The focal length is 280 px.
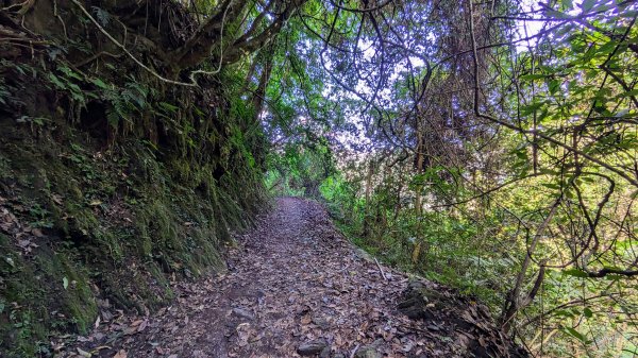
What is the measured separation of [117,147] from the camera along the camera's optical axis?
4.05 metres

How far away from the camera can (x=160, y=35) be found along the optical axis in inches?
196

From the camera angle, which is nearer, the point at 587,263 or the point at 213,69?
the point at 587,263

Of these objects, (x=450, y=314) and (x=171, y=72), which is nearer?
(x=450, y=314)

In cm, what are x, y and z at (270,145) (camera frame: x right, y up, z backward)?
(-215, 151, -1249)

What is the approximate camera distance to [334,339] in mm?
2963

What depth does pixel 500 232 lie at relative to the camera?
4.77 m

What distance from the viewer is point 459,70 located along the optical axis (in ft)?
16.9

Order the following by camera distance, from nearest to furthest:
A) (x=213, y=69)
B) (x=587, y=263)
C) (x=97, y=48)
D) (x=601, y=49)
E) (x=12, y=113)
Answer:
(x=601, y=49) → (x=587, y=263) → (x=12, y=113) → (x=97, y=48) → (x=213, y=69)

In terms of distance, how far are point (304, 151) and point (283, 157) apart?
108 centimetres

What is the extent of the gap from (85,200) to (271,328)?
2634mm

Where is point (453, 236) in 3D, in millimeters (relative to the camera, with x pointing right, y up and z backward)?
(2376, -1014, -4973)

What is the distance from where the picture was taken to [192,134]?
19.5 ft

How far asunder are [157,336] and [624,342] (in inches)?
353

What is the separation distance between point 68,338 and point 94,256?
83cm

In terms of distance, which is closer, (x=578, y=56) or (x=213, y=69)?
(x=578, y=56)

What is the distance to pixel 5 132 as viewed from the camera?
288cm

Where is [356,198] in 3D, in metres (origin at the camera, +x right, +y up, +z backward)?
(1.71, -0.87, -12.77)

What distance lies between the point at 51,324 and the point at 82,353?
36cm

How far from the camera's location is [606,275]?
5.46 feet

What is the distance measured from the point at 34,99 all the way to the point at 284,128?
7.79m

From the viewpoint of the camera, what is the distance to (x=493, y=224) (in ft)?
15.2

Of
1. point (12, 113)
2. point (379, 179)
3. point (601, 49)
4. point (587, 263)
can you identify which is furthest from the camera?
point (379, 179)
